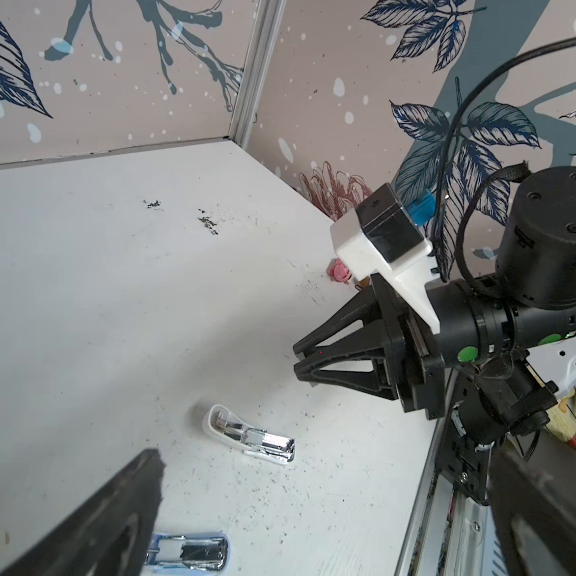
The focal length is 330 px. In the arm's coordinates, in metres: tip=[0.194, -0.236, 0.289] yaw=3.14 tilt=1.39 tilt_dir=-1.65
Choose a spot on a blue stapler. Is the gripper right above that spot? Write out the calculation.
Blue stapler: pixel (189, 550)
Spot straight below the gripper: below the image
Offset right in the image ≈ -0.008 m
Offset up in the image ≈ 0.043 m
Image right, in the arm's axes = (cos(yaw), sin(yaw)) = (cos(3.14), sin(3.14)) = (-1.000, 0.002)
Image up, in the arm's axes = (-sin(yaw), cos(yaw)) = (-0.002, -1.000)
Move = offset right × image right + offset up × image up = -0.008 × (-1.000, 0.002) + 0.043 × (-0.002, -1.000) = (0.008, -0.043) m
Goal = tip + move = (0.194, -0.236) + (0.008, -0.043) = (0.202, -0.279) m
Distance to move = √(0.008² + (-0.043)²) = 0.044 m
Lined up (within 0.02 m)? 0.044 ≥ 0.02, so no
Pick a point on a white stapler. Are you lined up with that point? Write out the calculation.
White stapler: pixel (250, 435)
Spot straight below the gripper: below the image
Offset right in the image ≈ 0.028 m
Offset up in the image ≈ 0.141 m
Image right, in the arm's axes = (cos(yaw), sin(yaw)) = (cos(3.14), sin(3.14)) = (-1.000, 0.002)
Image up, in the arm's axes = (-sin(yaw), cos(yaw)) = (-0.002, -1.000)
Move = offset right × image right + offset up × image up = 0.028 × (-1.000, 0.002) + 0.141 × (-0.002, -1.000) = (-0.028, -0.141) m
Goal = tip + move = (0.194, -0.236) + (-0.028, -0.141) = (0.166, -0.377) m
Distance to move = √((-0.028)² + (-0.141)²) = 0.144 m
Lined up (within 0.02 m)? 0.144 ≥ 0.02, so no
